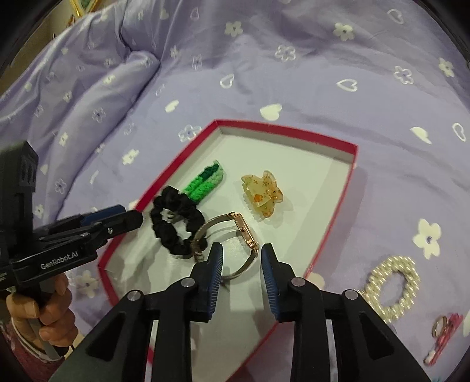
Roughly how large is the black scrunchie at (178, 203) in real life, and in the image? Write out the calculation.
Actual size ≈ 5.9 cm
Edges: (163, 246), (186, 194)
Apparent size = √((186 - 163)² + (246 - 194)²) = 57 px
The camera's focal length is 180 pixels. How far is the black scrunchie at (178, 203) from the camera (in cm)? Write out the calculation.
Depth = focal length · actual size / apparent size = 180 · 5.9 / 57 = 18.6 cm
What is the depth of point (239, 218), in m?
0.157
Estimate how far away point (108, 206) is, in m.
0.265
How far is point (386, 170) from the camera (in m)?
0.151
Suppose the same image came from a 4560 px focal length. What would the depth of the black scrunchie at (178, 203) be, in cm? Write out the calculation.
Depth = focal length · actual size / apparent size = 4560 · 5.9 / 57 = 472.0 cm
